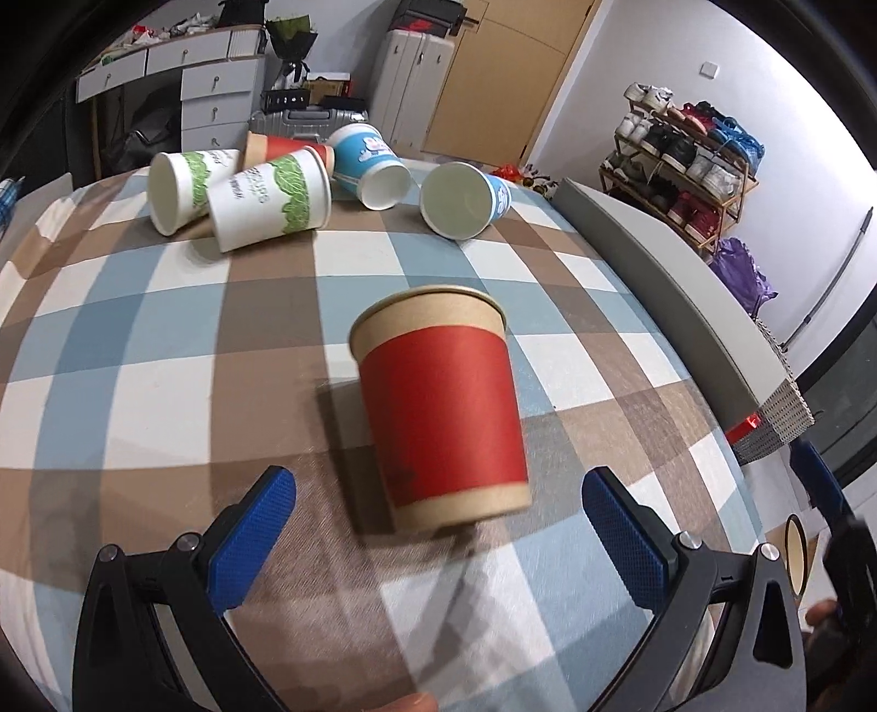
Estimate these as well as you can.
* **the red cup seen at column 442, row 406 - width (meters):** 0.06
* **Euclidean the red cup seen at column 442, row 406–the checked worktop seen at column 165, row 395 (meters):** 0.14
